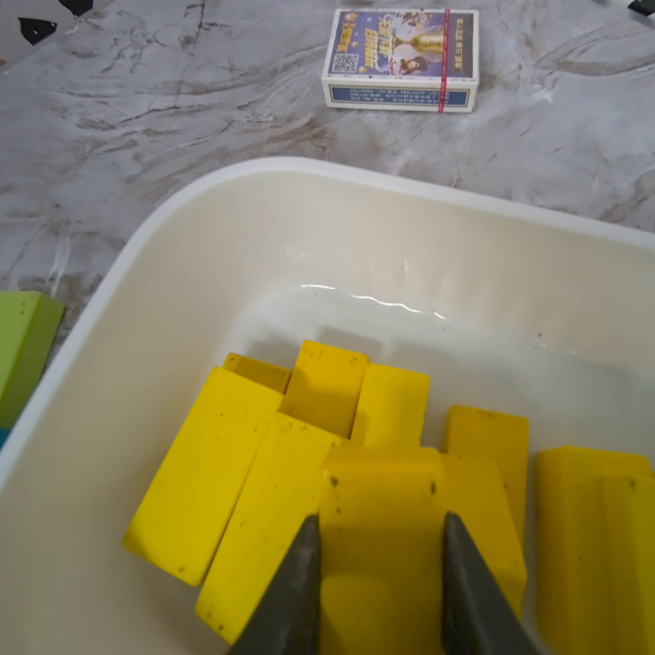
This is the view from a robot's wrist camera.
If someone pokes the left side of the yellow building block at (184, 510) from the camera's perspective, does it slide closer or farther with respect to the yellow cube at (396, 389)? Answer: Closer.
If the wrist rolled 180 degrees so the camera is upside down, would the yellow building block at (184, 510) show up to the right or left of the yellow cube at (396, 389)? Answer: Right.
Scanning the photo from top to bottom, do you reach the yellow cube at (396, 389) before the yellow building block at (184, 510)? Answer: Yes.
